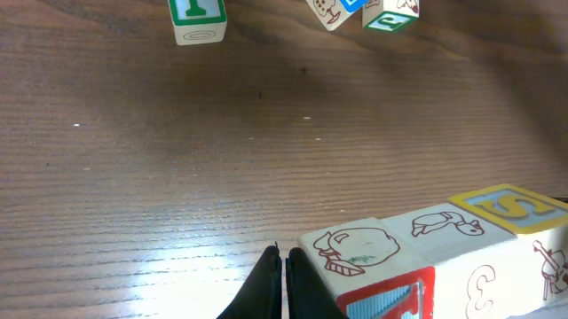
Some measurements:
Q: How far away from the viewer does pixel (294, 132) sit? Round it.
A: 21 centimeters.
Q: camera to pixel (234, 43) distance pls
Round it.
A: 19 centimeters.
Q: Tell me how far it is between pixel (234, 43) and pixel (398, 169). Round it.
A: 16 centimeters.
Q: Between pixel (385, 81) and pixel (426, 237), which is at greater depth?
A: Pixel (385, 81).
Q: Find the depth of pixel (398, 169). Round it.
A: 24 centimeters.
